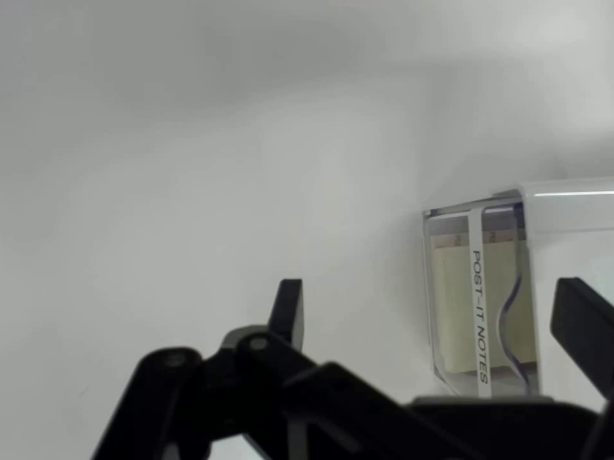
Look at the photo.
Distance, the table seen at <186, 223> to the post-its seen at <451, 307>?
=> 176 millimetres
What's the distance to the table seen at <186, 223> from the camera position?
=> 305 millimetres
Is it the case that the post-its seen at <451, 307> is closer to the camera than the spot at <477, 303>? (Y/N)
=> N
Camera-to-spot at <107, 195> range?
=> 304 millimetres
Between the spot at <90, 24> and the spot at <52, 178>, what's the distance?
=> 100 millimetres
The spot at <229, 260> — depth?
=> 307 millimetres
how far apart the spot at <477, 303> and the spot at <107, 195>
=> 230 millimetres
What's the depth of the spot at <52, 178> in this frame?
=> 303 millimetres
